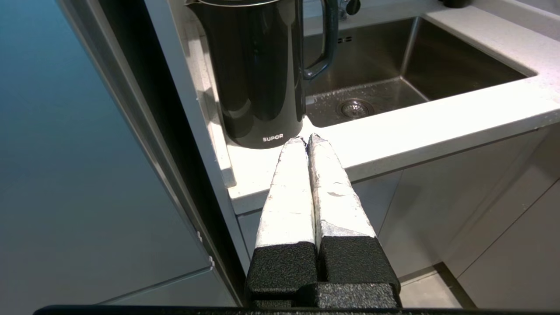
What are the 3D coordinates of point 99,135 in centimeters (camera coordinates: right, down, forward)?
(-14.1, -2.0, 21.9)

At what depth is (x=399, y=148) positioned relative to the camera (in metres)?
0.46

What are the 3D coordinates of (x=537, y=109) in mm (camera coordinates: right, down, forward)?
(461, -93, 503)

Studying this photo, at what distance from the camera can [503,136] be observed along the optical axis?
20.45 inches

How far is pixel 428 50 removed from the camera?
85.0cm

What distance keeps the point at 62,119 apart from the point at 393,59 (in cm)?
95.2

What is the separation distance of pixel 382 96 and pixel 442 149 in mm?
483

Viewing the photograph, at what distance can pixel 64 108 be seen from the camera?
0.20 m

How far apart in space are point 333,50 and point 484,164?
1.440 ft

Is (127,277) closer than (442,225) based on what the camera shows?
Yes

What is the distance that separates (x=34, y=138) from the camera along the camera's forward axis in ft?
0.67

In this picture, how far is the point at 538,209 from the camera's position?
67.3 centimetres

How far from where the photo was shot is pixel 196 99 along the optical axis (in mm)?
303

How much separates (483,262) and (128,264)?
1.02 m

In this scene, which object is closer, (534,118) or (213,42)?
(213,42)

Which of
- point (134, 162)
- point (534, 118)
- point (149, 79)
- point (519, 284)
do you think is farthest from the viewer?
point (519, 284)

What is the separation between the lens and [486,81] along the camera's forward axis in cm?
69.9
